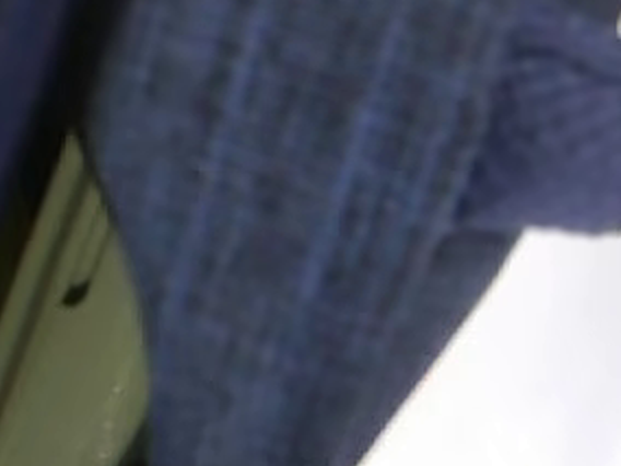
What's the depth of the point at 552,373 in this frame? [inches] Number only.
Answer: 11.0
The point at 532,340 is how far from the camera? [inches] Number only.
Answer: 11.0
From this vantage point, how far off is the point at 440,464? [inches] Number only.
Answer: 11.0
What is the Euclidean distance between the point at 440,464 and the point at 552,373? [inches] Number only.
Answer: 1.4
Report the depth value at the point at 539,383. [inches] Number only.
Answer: 11.0
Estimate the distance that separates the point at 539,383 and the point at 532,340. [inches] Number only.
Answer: 0.5
